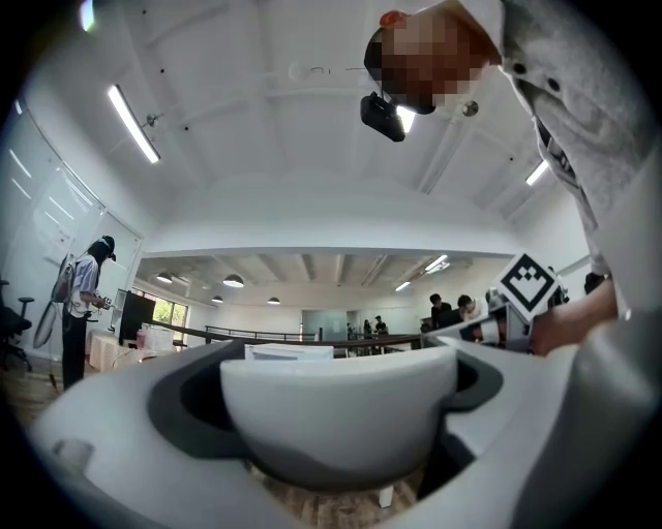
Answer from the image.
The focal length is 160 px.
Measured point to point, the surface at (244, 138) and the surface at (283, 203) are 51.1in apart.
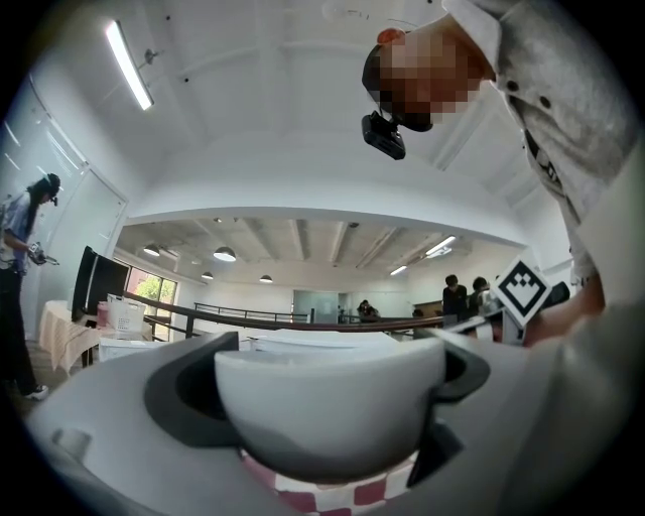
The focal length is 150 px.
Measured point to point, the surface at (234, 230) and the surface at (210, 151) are 122.0in apart.
